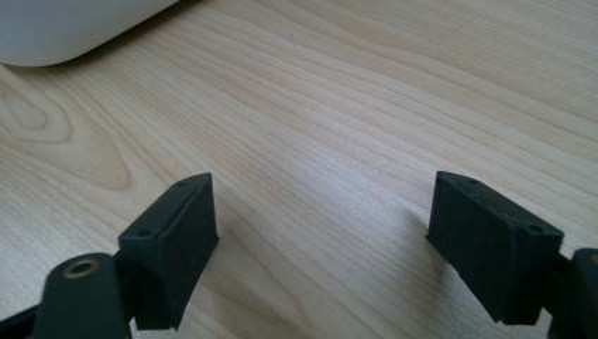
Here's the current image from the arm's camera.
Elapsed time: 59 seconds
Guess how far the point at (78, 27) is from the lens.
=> 12.8 centimetres
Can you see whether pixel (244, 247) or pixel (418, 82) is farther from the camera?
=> pixel (418, 82)
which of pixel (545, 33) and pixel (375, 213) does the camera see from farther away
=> pixel (545, 33)
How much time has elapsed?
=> The elapsed time is 59 seconds.
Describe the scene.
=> Two black gripper fingers reach in from the bottom corners over a light wood-grain surface. A smooth, pale rounded object is partly visible at the top left. Nothing is held between the fingers.
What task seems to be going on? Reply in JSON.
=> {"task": "unclear", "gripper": "open and empty"}
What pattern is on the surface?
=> Light wood grain
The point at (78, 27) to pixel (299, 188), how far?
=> 11.6 centimetres
